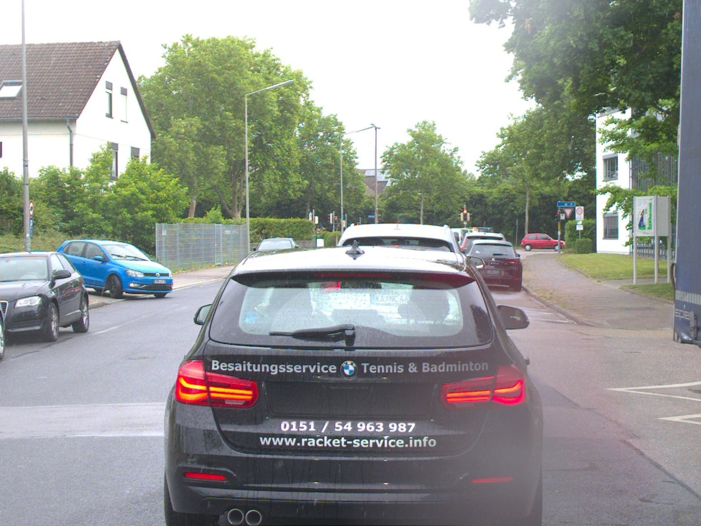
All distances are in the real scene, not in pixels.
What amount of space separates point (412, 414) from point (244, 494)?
78 centimetres

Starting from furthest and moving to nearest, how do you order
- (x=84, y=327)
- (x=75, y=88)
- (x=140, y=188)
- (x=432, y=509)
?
(x=75, y=88)
(x=140, y=188)
(x=84, y=327)
(x=432, y=509)

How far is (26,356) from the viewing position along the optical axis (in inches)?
785

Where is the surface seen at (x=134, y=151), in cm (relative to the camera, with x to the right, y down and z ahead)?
(-998, -510, 6921)

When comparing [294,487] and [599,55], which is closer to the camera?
[294,487]

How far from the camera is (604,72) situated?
35912 mm

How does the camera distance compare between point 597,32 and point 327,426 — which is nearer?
point 327,426

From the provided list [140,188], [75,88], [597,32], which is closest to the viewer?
[597,32]

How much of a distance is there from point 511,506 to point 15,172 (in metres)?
50.6

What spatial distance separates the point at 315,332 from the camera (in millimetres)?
8124

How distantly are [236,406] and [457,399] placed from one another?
0.93 meters

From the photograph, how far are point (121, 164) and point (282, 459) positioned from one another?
54252 millimetres

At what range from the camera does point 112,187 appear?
5762cm

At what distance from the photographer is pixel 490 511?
6.23 m

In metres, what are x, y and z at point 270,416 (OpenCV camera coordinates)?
(-0.33, 0.64, 6.30)

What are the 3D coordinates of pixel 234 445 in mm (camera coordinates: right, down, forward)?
(-488, 760, 6310)

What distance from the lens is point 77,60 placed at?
6717 cm

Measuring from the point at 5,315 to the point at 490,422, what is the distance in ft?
45.2

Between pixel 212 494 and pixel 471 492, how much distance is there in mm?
1087

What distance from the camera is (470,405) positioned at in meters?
6.26

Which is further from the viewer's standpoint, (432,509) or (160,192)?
(160,192)

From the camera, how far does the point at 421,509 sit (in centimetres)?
616

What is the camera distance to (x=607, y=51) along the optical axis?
30874 mm
